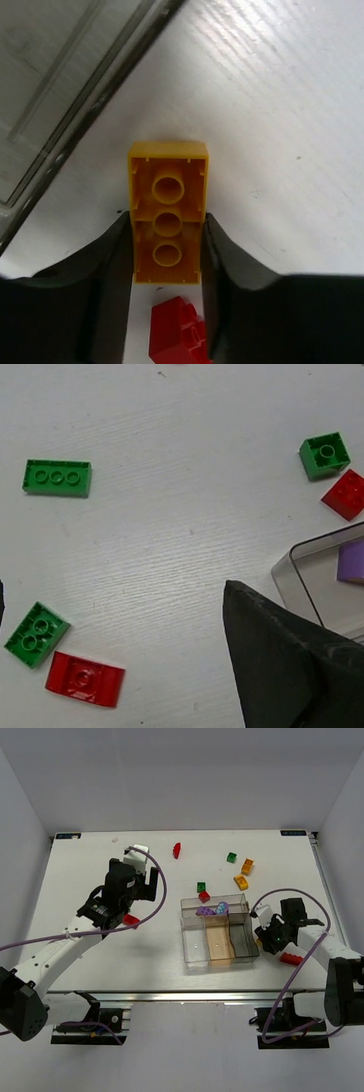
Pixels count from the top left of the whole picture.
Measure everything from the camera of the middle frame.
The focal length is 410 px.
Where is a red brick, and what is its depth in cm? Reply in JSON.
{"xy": [84, 677], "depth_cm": 33.9}
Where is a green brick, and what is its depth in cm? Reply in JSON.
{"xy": [38, 635], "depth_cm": 35.2}
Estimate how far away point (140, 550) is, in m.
0.379
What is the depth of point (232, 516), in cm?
38.0
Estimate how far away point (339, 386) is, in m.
0.408
